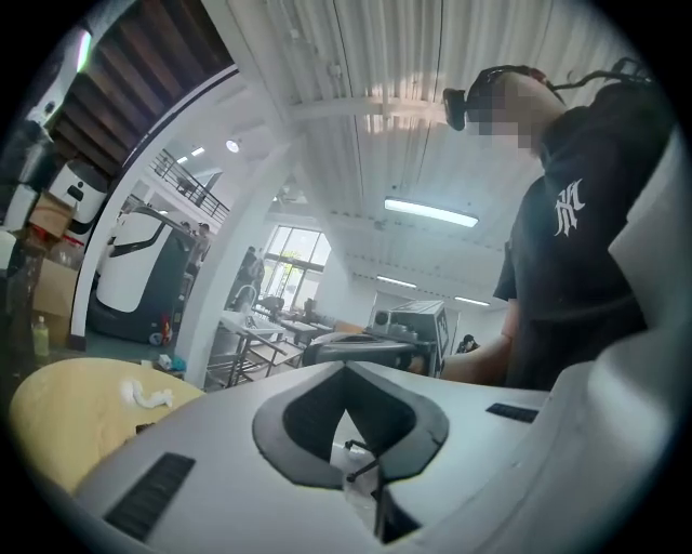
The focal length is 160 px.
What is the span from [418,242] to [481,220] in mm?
1279

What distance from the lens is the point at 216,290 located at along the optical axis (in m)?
1.09

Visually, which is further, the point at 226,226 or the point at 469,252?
the point at 469,252

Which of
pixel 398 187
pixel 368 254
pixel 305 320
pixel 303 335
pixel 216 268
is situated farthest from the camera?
pixel 305 320

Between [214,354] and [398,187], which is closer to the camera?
[214,354]

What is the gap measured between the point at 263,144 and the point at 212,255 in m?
5.14

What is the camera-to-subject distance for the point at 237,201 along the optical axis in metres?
1.25

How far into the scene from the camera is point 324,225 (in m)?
3.04

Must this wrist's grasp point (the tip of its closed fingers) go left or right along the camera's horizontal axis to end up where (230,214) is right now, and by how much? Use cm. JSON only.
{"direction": "left", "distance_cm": 103.7}

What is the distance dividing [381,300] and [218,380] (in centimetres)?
523.9

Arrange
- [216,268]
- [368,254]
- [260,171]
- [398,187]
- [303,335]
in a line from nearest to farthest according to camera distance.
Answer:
[216,268] < [260,171] < [398,187] < [303,335] < [368,254]

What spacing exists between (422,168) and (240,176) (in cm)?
725.3

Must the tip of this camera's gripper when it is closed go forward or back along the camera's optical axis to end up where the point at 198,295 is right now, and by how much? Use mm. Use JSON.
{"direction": "forward", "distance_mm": 907}

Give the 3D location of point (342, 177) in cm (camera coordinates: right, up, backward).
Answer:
(-9.2, 140.8, -210.9)

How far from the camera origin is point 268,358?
1100 millimetres

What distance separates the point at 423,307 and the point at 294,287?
602.2 cm

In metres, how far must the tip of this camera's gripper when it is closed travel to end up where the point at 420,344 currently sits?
0.10

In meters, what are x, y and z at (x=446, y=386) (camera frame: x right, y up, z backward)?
(0.047, -0.052, -0.064)

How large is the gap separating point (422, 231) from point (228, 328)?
2997 mm

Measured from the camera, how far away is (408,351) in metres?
0.16

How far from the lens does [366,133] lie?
4.628ft

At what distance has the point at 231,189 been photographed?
19.086 feet

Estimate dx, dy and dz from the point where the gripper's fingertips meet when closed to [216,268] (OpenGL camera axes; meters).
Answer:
(-1.011, 0.124, -0.950)

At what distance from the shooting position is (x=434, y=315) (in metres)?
0.18

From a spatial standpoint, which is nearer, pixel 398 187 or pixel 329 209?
pixel 398 187

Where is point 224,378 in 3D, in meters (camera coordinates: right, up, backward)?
(-1.095, -0.882, -1.118)

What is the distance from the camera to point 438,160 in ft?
4.75
